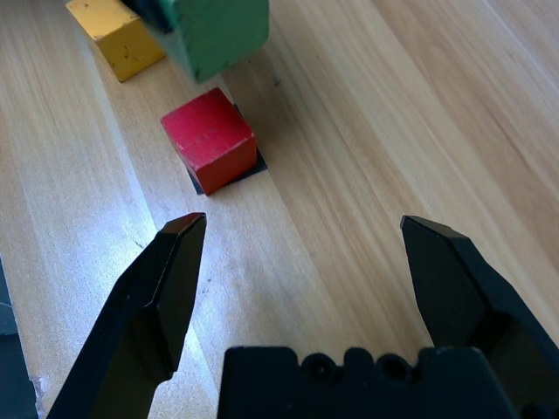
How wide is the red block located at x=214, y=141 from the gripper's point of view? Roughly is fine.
About 0.04 m.

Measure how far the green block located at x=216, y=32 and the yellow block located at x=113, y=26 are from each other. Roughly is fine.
About 0.12 m.

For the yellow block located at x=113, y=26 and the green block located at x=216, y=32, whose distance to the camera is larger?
The yellow block.

